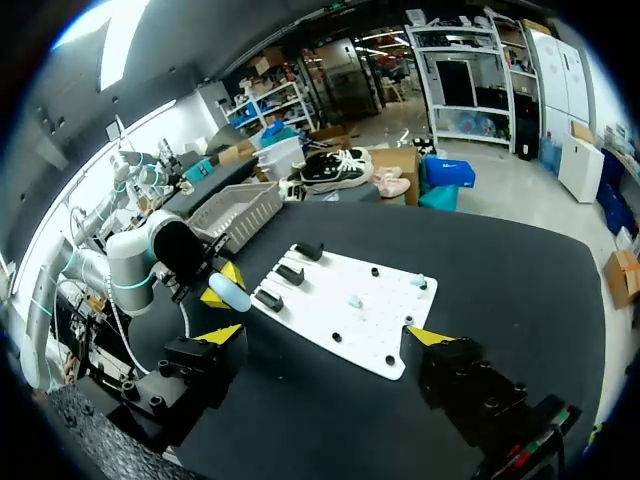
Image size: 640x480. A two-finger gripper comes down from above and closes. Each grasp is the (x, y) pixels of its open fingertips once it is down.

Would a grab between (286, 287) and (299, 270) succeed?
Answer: Yes

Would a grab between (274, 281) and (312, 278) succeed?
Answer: Yes

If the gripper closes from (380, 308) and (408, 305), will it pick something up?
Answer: No

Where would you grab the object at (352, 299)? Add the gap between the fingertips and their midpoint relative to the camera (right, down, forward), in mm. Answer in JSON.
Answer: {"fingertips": [[345, 313], [369, 302]], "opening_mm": 38, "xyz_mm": [47, 81, 291]}

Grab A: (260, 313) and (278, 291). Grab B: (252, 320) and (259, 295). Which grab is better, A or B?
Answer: A

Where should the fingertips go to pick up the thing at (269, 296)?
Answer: [[265, 313], [279, 294]]

